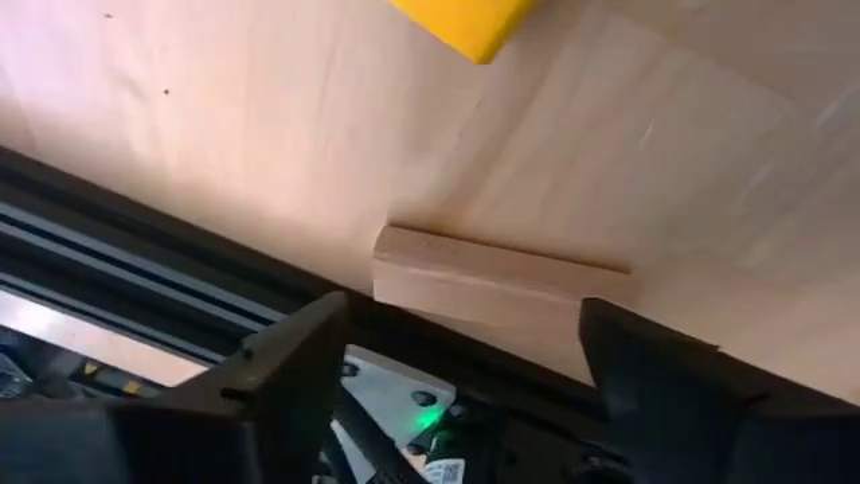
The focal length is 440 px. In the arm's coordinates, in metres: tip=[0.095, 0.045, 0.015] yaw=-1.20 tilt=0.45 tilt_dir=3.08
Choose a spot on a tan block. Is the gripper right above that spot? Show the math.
Tan block: pixel (497, 281)
Going straight down, the gripper lands at: (487, 238)
Gap right in the image ≈ 0.005 m
Gap up in the image ≈ -0.009 m
Image right, in the arm's axes = (cos(yaw), sin(yaw)) = (cos(-1.20), sin(-1.20)) = (0.362, -0.932)
Image up, in the arm's axes = (-sin(yaw), cos(yaw)) = (0.932, 0.362)
Move = gap right · image right + gap up · image up = 0.005 · (0.362, -0.932) + (-0.009) · (0.932, 0.362) = (-0.007, -0.008) m
New position = tip + move = (0.095, 0.045) + (-0.007, -0.008) = (0.088, 0.037) m
Distance to move = √((-0.007)² + (-0.008)²) = 0.011 m
Lined up (within 0.02 m)? 0.011 < 0.02, so yes
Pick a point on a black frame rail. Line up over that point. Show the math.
Black frame rail: pixel (121, 230)
Going straight down, the gripper lands at: (487, 238)
Gap right in the image ≈ -0.130 m
Gap up in the image ≈ -0.013 m
Image right, in the arm's axes = (cos(yaw), sin(yaw)) = (cos(-1.20), sin(-1.20)) = (0.362, -0.932)
Image up, in the arm's axes = (-sin(yaw), cos(yaw)) = (0.932, 0.362)
Move = gap right · image right + gap up · image up = -0.130 · (0.362, -0.932) + (-0.013) · (0.932, 0.362) = (-0.059, 0.116) m
New position = tip + move = (0.095, 0.045) + (-0.059, 0.116) = (0.036, 0.161) m
Distance to move = √((-0.059)² + 0.116²) = 0.130 m
Lined up before the move (within 0.02 m)? 0.130 ≥ 0.02, so no
